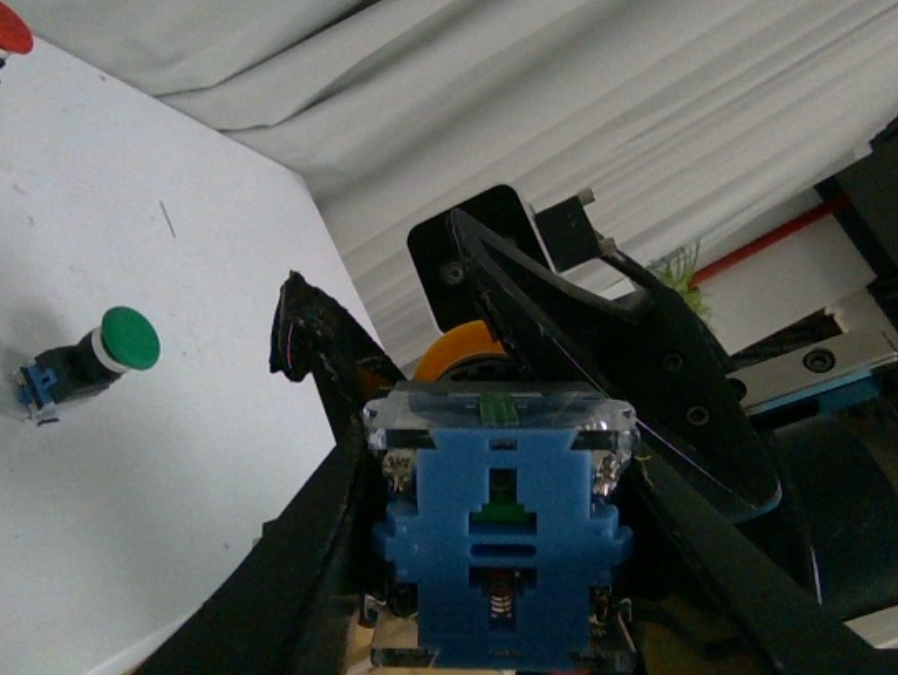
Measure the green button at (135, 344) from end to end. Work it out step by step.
Actual size ≈ 3.7 cm
Opposite edges: (105, 313), (154, 363)
Size in pixels = √((154 - 105)² + (363 - 313)²) = 70 px
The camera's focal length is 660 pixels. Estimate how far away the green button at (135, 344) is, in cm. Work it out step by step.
Distance from the camera = focal length × actual size / size in pixels = 660 × 3.7 / 70 = 34.9 cm
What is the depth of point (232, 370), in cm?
56.7
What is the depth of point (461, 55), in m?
0.789
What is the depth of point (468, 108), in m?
0.935
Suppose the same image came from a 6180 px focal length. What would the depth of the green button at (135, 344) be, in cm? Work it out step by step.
Distance from the camera = focal length × actual size / size in pixels = 6180 × 3.7 / 70 = 326.7 cm
